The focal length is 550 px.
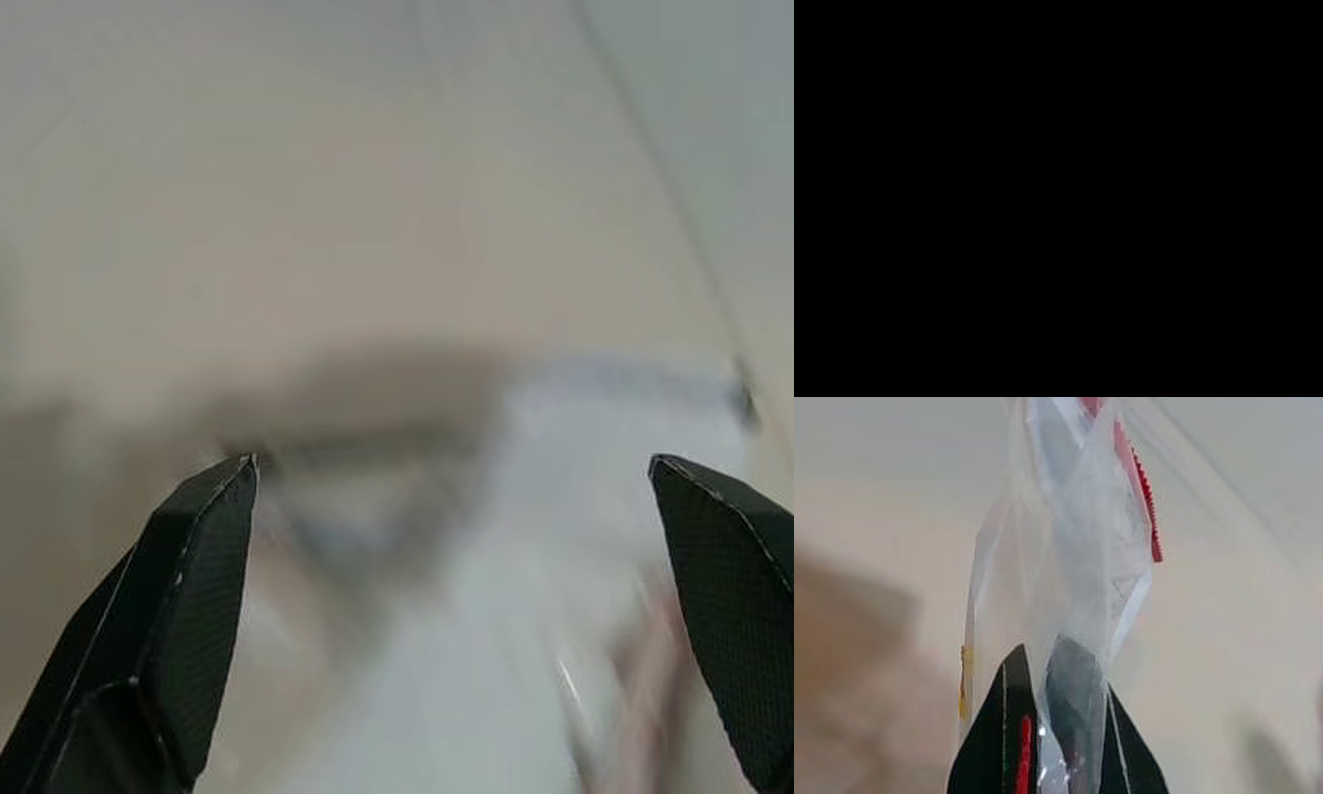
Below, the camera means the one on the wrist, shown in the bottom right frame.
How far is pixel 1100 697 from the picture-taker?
8.0 cm

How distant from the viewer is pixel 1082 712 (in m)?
0.080

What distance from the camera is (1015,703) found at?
80 mm

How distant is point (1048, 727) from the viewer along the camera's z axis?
0.255 ft

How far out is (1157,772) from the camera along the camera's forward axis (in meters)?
0.077

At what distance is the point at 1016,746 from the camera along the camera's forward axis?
0.245 ft

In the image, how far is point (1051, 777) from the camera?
0.074 meters
